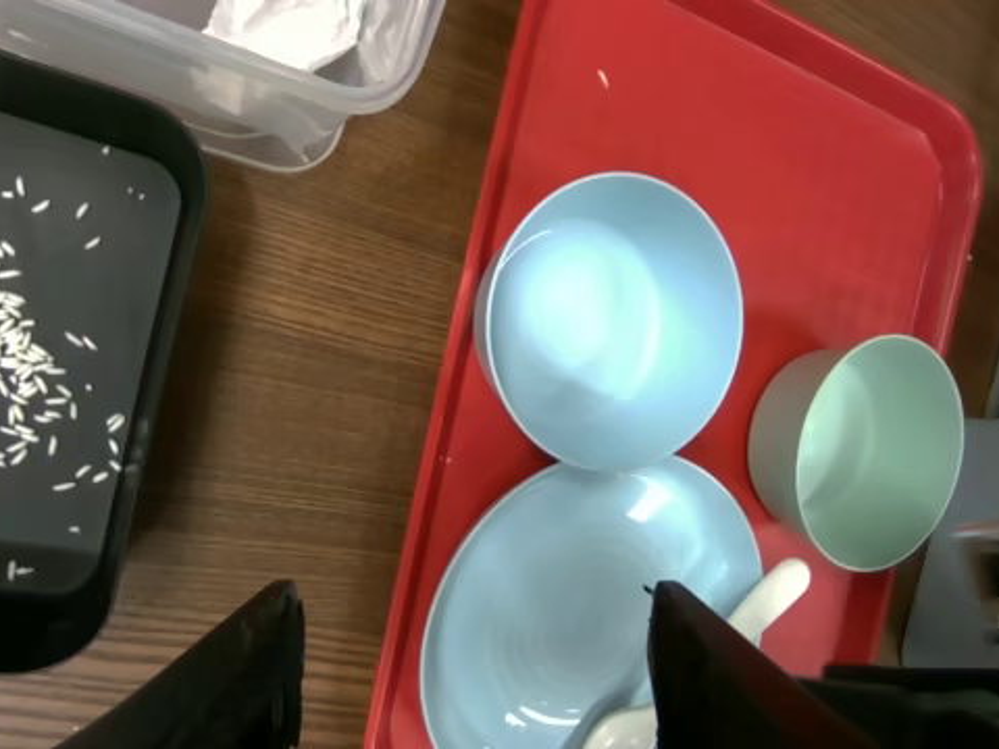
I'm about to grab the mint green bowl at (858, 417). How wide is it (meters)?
0.114 m
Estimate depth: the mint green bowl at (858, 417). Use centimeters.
38.4 cm
